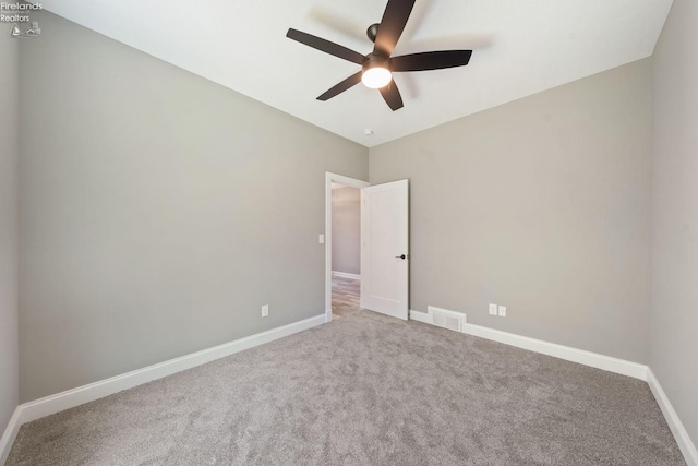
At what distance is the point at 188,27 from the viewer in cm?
190

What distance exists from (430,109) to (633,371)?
3.21 m

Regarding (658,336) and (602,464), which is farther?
(658,336)

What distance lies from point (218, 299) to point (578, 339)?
3594mm

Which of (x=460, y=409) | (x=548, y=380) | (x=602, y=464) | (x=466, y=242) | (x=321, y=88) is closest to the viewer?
(x=602, y=464)

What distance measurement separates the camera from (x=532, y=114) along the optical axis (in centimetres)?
274

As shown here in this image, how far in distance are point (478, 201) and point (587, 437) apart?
229 centimetres

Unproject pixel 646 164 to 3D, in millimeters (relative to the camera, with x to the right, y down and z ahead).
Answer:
(2547, -589, 2168)

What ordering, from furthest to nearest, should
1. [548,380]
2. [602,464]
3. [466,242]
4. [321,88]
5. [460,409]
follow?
[466,242], [321,88], [548,380], [460,409], [602,464]

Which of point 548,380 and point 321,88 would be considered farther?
point 321,88

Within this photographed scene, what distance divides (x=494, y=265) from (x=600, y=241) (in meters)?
0.94

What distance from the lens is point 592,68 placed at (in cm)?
230

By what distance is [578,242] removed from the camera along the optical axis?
248 centimetres

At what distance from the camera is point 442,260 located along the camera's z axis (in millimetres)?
3459

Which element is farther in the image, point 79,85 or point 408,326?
point 408,326

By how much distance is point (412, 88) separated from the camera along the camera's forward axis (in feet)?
8.57

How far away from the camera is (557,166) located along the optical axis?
2.59 metres

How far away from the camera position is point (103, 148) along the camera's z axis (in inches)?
77.0

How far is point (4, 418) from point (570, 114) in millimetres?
4847

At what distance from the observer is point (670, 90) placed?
180cm

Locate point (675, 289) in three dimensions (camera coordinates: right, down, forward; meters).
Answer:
(2.17, 0.38, 1.68)

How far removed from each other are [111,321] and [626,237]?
173 inches

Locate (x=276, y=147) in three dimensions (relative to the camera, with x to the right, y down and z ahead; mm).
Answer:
(-880, -1032, 3068)
